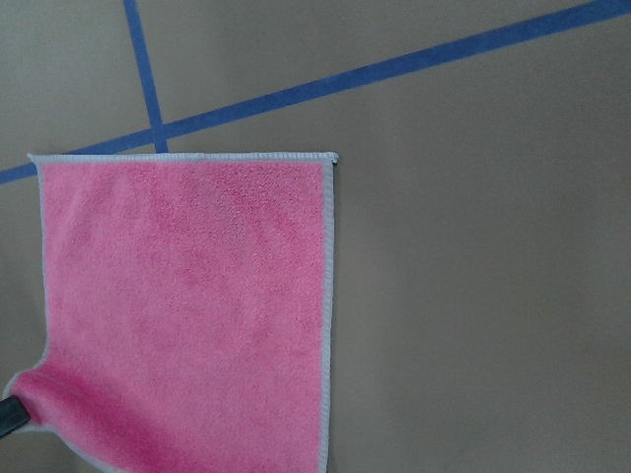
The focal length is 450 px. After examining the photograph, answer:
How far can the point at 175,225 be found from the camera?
12.28 inches

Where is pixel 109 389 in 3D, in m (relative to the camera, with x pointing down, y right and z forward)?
(0.119, -0.158, 0.349)

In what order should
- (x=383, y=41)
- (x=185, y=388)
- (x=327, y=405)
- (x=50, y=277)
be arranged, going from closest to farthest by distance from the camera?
1. (x=383, y=41)
2. (x=327, y=405)
3. (x=185, y=388)
4. (x=50, y=277)

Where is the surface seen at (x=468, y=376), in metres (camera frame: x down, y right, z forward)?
(0.082, 0.088, 0.263)

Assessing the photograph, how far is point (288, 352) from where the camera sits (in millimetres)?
296

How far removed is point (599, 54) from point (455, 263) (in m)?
0.125

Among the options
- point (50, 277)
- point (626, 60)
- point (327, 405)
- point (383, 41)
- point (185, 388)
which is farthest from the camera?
point (50, 277)

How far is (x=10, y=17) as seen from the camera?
339 millimetres

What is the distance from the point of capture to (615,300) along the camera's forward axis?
23.3 cm

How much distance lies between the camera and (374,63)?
25.6cm

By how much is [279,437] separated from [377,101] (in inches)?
8.91

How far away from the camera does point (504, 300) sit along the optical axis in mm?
251

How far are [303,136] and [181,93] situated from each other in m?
0.090

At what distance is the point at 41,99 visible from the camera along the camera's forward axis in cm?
33.9

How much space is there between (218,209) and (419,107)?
141 mm

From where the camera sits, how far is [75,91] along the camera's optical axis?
12.91 inches

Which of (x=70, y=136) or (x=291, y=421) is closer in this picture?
(x=291, y=421)

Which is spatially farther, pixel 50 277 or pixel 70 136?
pixel 50 277

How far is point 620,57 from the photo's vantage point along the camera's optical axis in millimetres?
218

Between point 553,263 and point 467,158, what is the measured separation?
7.2 centimetres

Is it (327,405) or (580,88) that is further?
(327,405)

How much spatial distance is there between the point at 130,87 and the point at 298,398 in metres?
0.239

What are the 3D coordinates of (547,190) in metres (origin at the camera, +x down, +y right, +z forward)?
(-0.023, 0.120, 0.236)
